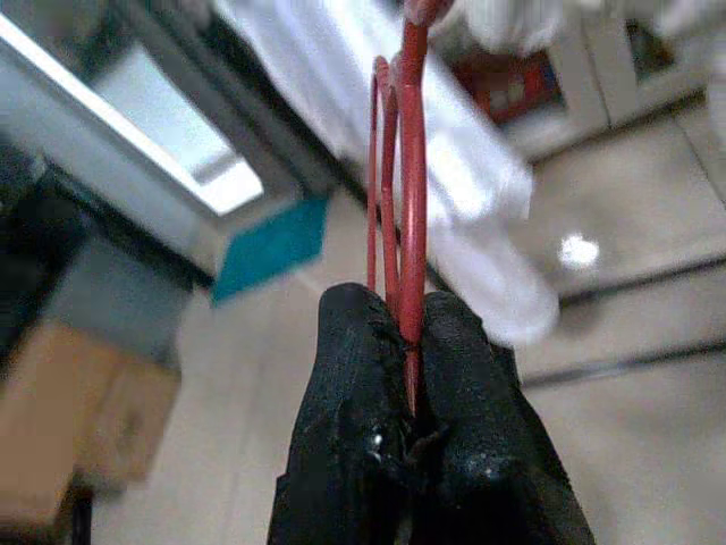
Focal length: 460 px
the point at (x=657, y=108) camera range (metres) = 0.967
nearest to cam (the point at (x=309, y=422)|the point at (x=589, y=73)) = point at (x=309, y=422)
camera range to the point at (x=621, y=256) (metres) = 0.861
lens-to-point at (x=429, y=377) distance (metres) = 0.067
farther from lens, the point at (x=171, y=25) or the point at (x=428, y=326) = point at (x=171, y=25)
